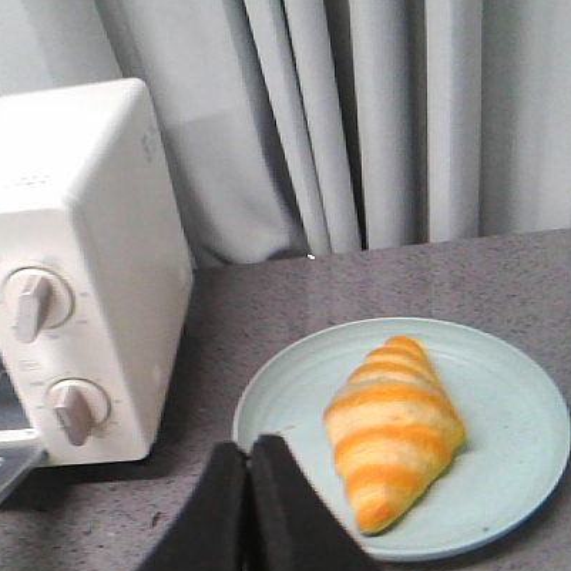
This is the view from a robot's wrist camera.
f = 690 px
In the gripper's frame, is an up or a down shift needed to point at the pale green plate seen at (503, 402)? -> down
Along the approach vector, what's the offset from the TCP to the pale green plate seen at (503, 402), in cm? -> 29.8
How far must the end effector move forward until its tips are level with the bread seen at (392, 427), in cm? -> 24.9
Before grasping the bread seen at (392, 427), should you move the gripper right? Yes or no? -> yes
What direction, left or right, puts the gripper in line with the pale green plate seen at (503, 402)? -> right
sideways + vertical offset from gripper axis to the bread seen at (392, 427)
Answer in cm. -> right: 8.3, down: 13.7
